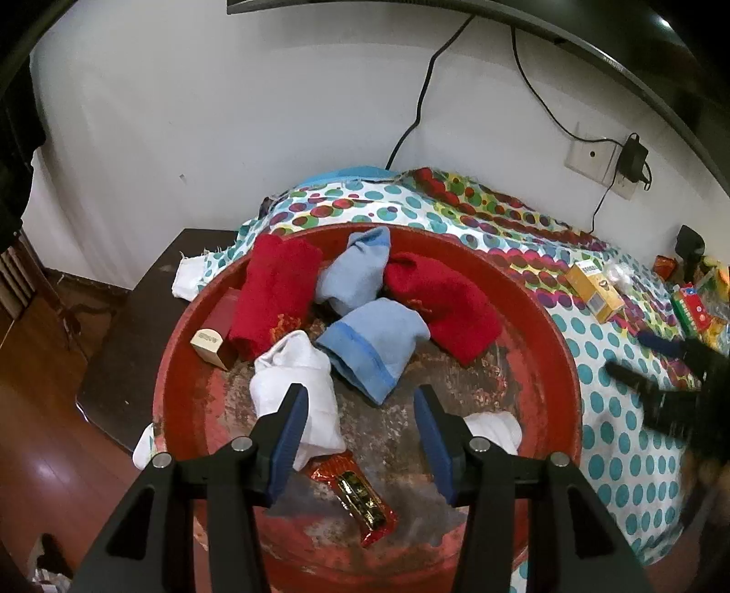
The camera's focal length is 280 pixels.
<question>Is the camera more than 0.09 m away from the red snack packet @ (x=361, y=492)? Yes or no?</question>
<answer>Yes</answer>
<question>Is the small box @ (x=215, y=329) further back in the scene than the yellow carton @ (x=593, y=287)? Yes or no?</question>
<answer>No</answer>
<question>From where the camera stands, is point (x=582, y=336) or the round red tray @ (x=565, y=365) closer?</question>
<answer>The round red tray @ (x=565, y=365)</answer>
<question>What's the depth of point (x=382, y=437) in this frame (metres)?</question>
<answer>0.183 m</answer>
